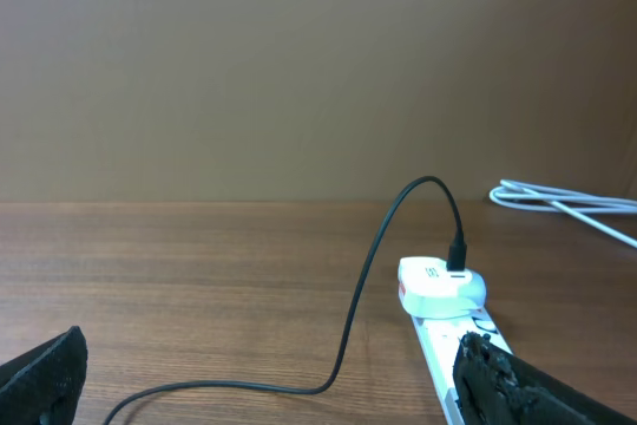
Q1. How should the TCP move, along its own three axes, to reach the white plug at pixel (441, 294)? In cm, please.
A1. right by 14.1 cm, down by 12.4 cm, forward by 19.0 cm

